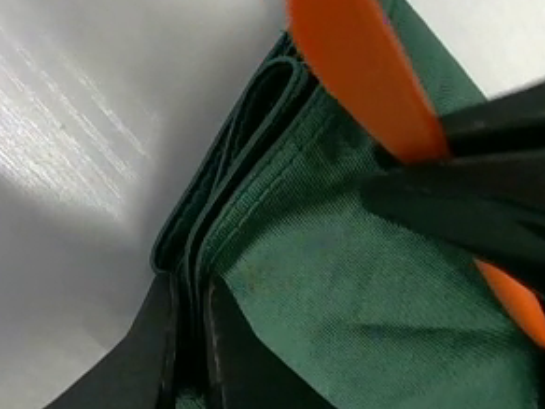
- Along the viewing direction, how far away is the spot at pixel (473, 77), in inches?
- 7.8 in.
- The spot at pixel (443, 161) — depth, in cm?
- 12.5 cm.
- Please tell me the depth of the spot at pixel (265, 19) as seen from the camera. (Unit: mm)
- 154 mm.
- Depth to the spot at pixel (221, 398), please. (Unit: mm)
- 86 mm.
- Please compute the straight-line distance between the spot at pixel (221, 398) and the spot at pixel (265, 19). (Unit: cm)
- 9.1 cm.
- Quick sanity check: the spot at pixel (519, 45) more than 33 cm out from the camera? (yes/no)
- No.
